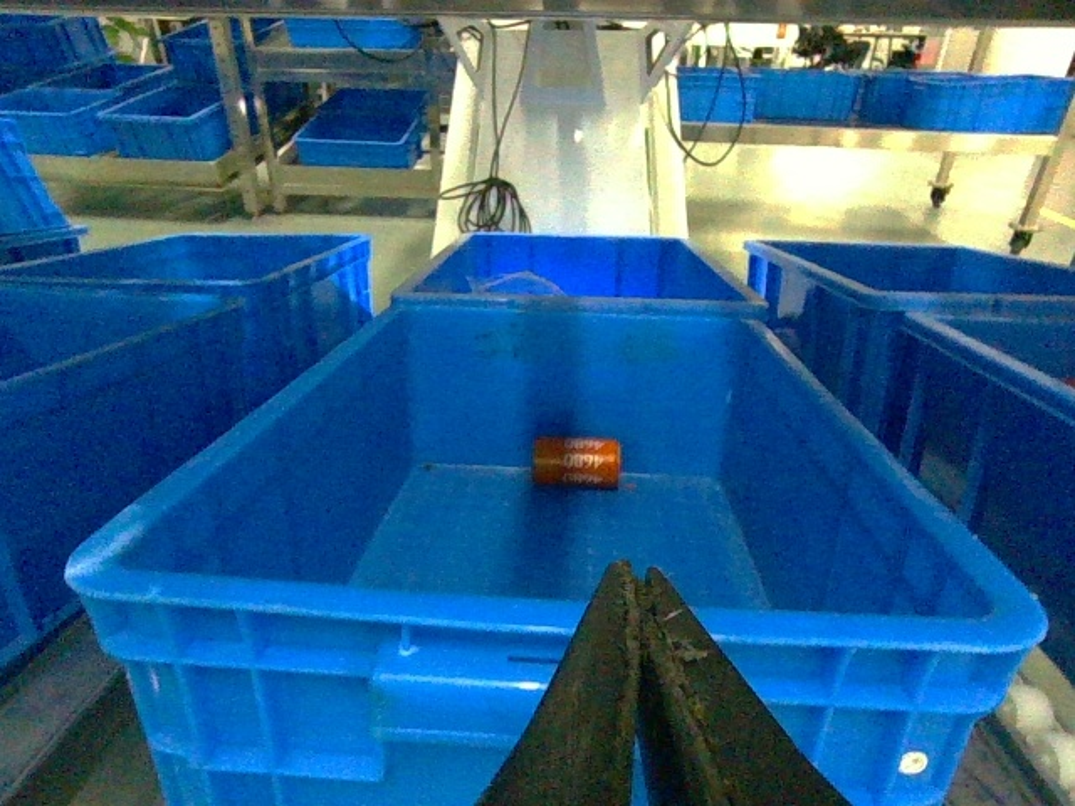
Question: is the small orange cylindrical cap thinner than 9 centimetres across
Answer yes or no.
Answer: yes

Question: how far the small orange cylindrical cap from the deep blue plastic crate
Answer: 39.7 centimetres

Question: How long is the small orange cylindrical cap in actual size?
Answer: 7.8 centimetres

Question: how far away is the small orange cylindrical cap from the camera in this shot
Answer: 59.6 centimetres

